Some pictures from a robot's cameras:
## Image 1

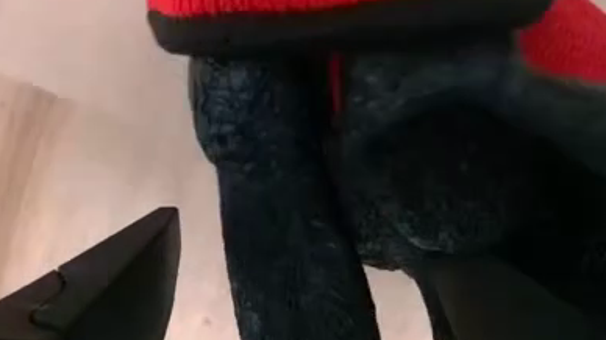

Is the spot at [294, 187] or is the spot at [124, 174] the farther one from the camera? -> The spot at [124, 174]
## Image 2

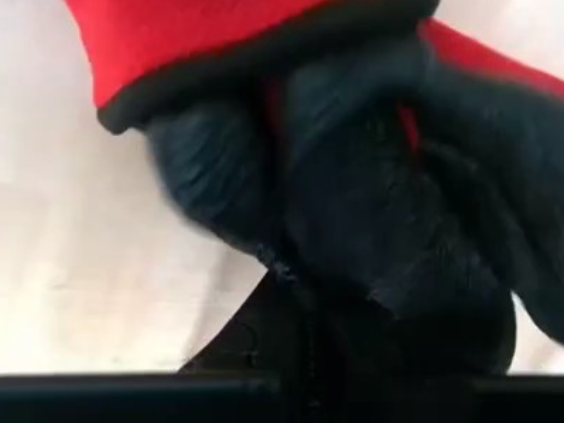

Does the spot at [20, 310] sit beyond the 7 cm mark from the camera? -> Yes
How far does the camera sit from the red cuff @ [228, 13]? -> 7.1 cm
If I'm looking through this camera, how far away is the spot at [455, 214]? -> 9.2 cm
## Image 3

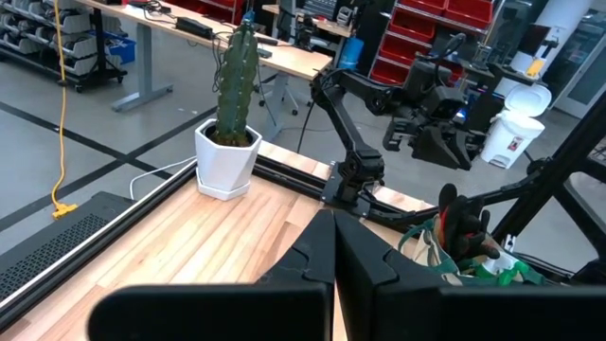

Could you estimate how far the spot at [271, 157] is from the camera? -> 89.3 cm
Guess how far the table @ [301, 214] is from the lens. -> 73.0 cm
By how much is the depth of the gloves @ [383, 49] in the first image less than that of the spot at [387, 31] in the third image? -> 391.9 cm
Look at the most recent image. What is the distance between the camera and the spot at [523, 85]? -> 338.5 cm
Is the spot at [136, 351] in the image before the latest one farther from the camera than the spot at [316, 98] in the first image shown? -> Yes
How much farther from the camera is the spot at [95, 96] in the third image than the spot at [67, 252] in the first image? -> 246.9 cm
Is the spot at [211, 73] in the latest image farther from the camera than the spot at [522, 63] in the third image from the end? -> Yes
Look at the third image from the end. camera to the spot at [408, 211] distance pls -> 7.0 cm
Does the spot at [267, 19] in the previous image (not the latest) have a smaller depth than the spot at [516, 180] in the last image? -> Yes
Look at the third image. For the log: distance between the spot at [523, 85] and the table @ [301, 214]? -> 376.2 cm
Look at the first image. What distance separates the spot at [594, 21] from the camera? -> 7.2 cm
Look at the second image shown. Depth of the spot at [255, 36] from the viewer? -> 7.2 cm
